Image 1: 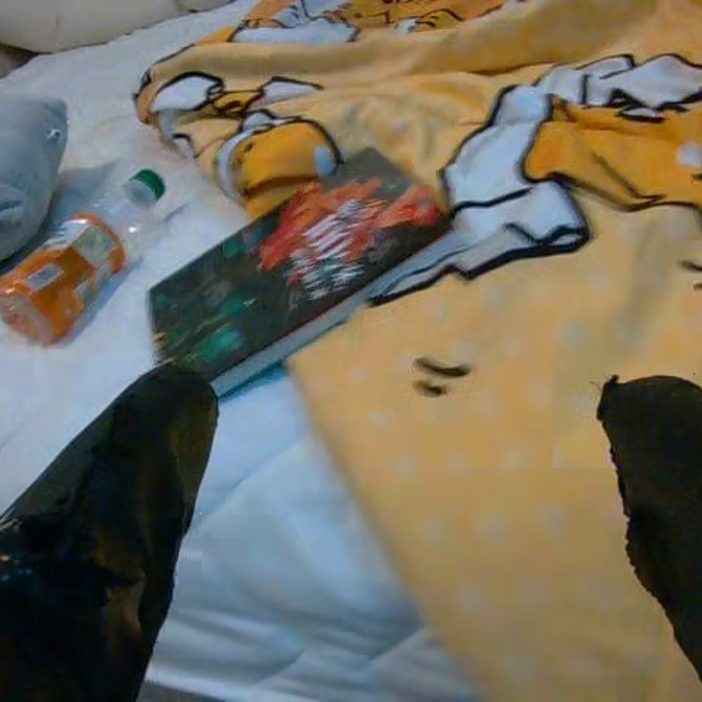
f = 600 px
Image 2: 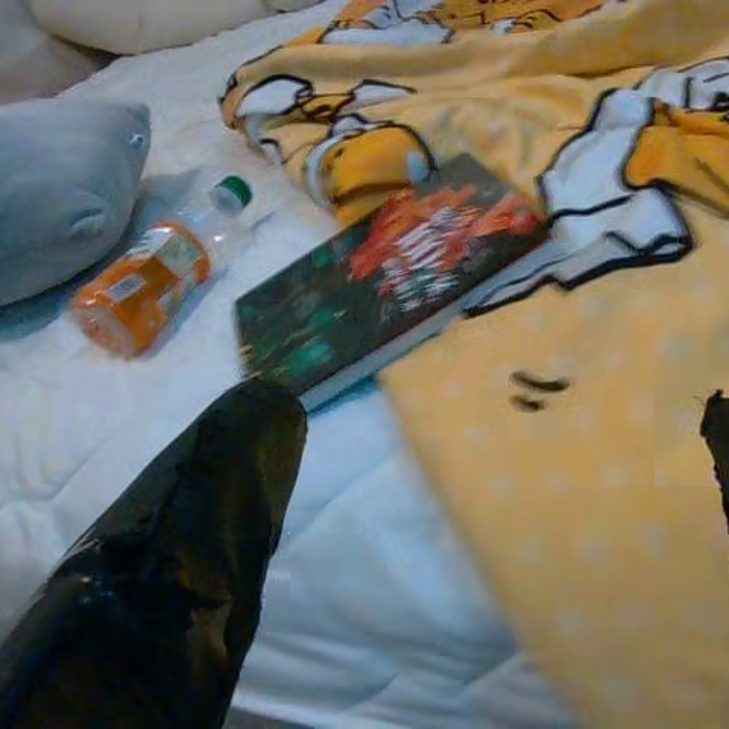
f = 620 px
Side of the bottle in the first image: left.
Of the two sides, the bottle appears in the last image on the left.
